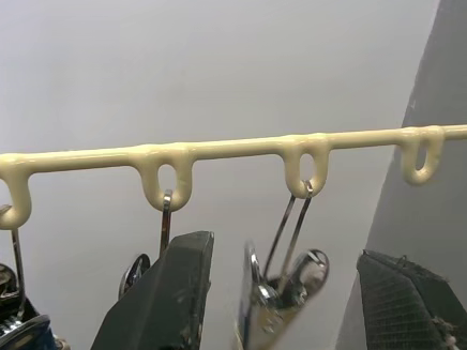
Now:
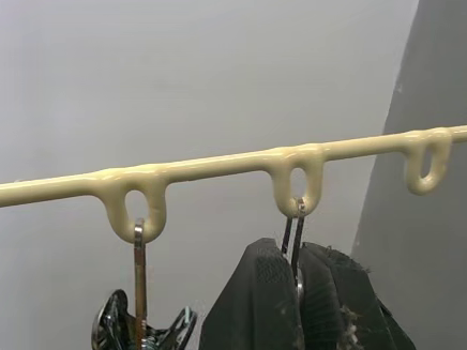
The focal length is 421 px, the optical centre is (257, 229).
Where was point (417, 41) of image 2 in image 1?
[434, 53]
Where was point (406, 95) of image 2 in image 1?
[422, 106]
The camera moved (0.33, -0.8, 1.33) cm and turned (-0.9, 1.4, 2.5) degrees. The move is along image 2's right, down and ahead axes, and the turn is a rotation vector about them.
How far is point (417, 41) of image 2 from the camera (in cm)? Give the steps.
Same point in image 1: (434, 53)
Lens distortion: small
Corrected for the turn = (434, 53) rotated by (0.9, -1.4, -2.5) degrees = (415, 40)
Disparity in x = 415 − 417 = -2 px, too small to triangulate
Estimated depth ≈ 81.5 cm
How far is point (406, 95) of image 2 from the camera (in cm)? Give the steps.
Same point in image 1: (422, 106)
Lens distortion: small
Corrected for the turn = (422, 106) rotated by (0.9, -1.4, -2.5) degrees = (405, 93)
Disparity in y = 93 − 95 = -2 px, too small to triangulate
Estimated depth ≈ 86.6 cm
